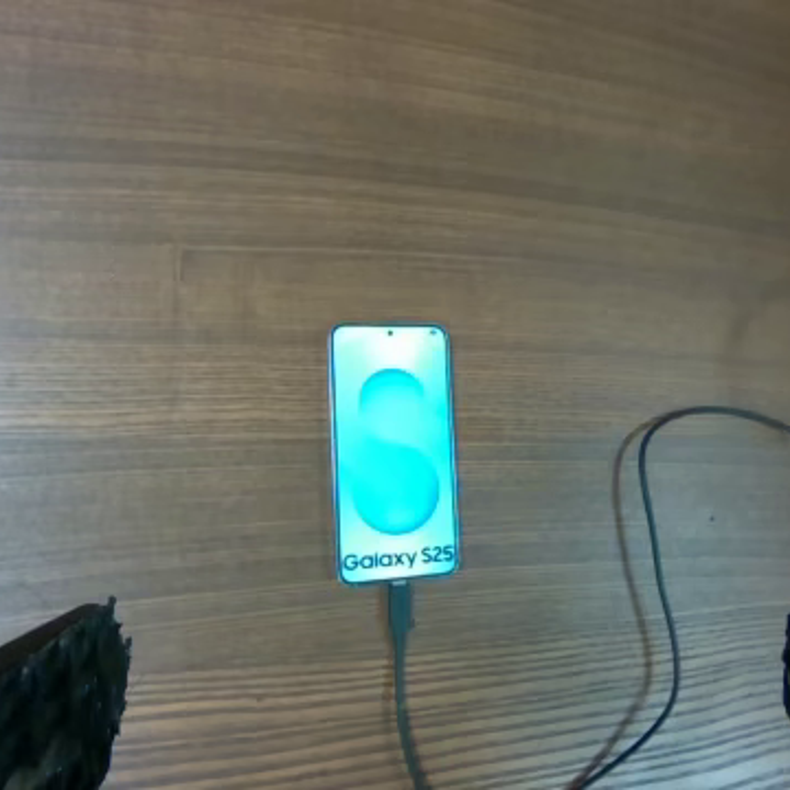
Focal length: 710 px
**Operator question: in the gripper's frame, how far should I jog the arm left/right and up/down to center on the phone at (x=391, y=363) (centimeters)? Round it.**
4 cm left, then 9 cm down

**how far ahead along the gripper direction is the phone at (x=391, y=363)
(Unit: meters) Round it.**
about 0.31 m

